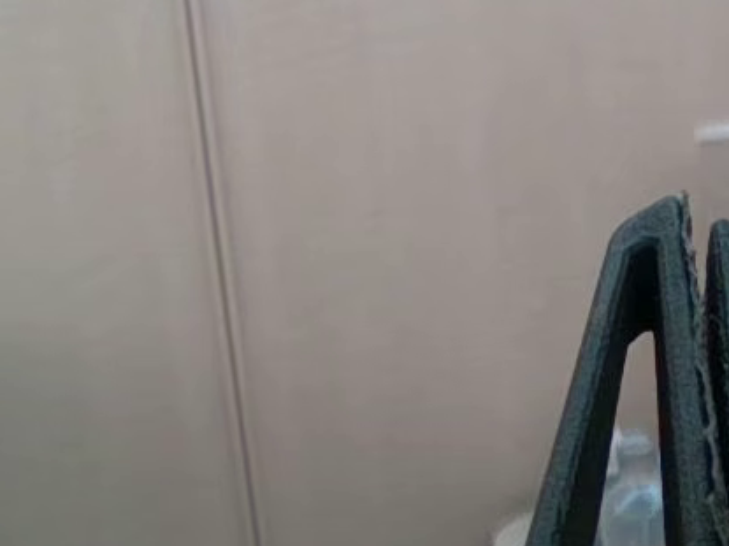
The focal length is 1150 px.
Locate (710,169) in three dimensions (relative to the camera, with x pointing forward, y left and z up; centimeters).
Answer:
(119.1, -37.3, 11.2)

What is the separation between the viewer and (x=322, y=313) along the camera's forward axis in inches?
54.42

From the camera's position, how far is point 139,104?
1.344m

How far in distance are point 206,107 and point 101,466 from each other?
1.407 ft

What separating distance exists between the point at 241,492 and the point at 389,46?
1.815 ft

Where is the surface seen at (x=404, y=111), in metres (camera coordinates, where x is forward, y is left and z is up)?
(1.358, -0.053, 0.189)

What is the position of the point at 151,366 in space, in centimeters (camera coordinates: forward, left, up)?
(137.9, 23.4, -10.7)

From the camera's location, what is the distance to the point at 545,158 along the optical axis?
1.370m

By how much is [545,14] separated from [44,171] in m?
0.591

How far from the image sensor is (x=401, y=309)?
54.55 inches

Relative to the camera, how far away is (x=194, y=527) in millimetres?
1405

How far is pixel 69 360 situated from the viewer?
137.3 centimetres

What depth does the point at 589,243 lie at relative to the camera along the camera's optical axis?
4.478 feet

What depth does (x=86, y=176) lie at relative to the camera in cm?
134.9

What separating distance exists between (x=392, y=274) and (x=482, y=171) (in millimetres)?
163

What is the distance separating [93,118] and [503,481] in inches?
25.09

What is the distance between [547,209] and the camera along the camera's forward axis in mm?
1378

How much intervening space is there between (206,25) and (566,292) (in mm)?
516
